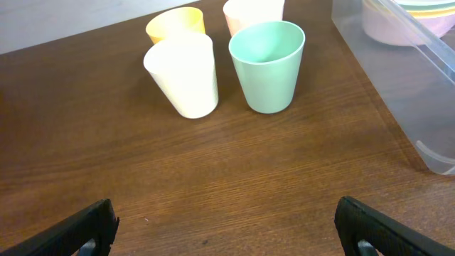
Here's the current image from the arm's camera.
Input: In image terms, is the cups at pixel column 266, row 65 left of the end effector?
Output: No
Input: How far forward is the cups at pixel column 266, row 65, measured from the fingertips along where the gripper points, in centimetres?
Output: Approximately 14.5 centimetres
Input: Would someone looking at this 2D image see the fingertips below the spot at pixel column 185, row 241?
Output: No
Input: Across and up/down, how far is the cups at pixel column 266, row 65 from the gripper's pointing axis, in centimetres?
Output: 3.6 centimetres right and 3.1 centimetres up
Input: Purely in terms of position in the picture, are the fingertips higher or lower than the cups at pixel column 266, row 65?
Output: Lower
